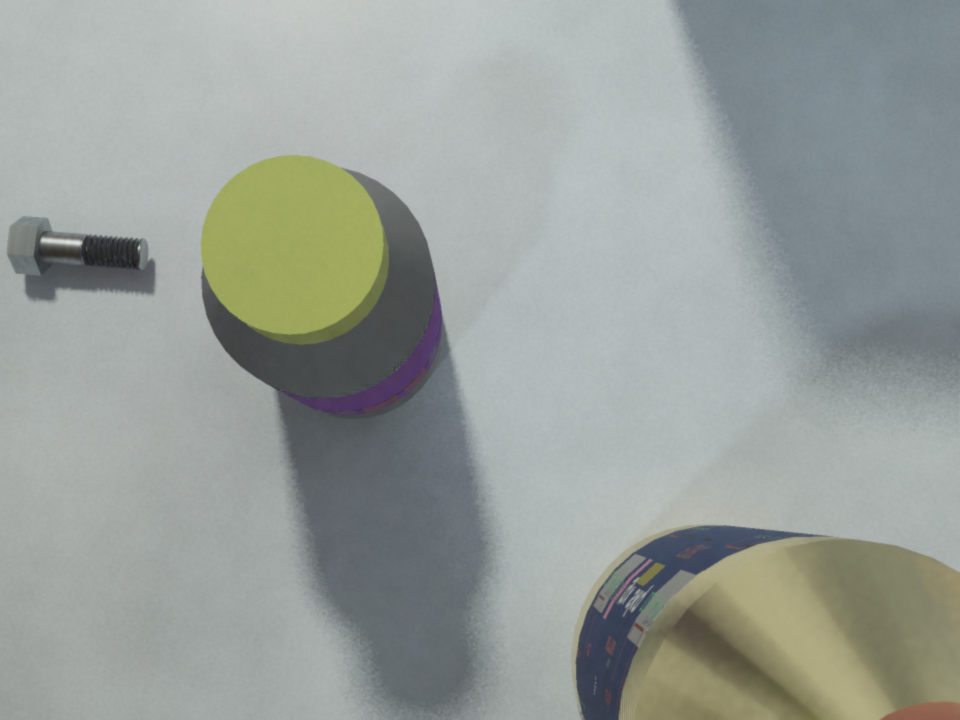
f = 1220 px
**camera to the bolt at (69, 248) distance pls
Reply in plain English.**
I'd say 29.4 cm.

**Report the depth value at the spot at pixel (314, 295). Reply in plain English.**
Depth: 19.9 cm.

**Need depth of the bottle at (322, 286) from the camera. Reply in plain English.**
19.9 cm or so.

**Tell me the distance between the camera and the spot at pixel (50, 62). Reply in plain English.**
The spot at pixel (50, 62) sits about 31.0 cm away.

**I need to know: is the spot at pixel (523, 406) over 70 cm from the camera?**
No

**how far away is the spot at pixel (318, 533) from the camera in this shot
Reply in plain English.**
It's roughly 29.6 cm from the lens.

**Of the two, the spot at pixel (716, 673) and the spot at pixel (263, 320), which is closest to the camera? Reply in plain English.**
The spot at pixel (716, 673) is closer to the camera.

